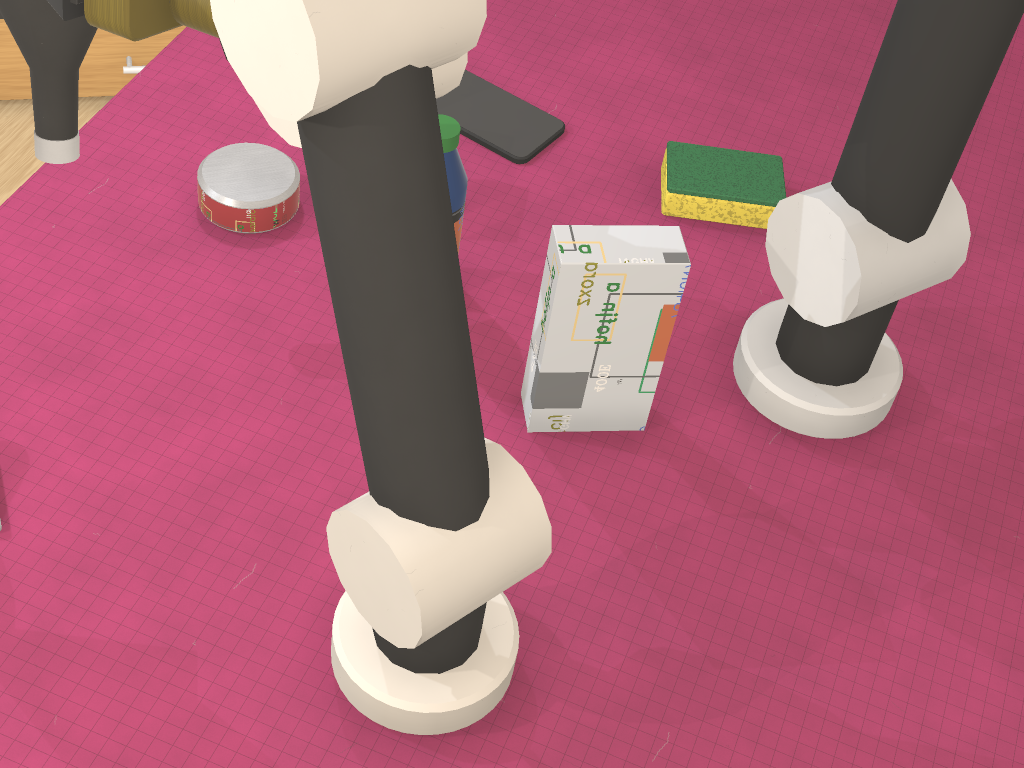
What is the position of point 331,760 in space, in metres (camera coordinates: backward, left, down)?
(-0.936, 0.112, 0.235)

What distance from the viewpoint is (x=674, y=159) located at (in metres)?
1.34

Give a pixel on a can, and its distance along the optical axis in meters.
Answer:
(248,188), 1.242 meters

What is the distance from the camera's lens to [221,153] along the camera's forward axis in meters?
1.27

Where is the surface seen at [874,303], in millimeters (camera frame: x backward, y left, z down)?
(-1076, -260, -58)

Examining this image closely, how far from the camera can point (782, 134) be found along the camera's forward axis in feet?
4.74

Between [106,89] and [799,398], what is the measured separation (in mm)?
1541

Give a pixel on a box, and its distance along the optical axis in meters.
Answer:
(602, 326), 1.066 meters

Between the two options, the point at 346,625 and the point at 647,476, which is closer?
the point at 346,625

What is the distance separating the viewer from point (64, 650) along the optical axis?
966 millimetres

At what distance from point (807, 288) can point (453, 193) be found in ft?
0.90

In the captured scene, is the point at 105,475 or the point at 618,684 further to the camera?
the point at 105,475

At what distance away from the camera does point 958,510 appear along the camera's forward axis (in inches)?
44.96

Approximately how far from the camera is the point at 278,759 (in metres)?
0.93

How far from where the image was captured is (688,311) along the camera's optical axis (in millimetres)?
1257

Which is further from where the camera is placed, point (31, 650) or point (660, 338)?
point (660, 338)

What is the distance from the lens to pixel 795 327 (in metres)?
1.15

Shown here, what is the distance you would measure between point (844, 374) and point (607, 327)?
0.697 ft

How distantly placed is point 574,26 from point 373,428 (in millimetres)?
811
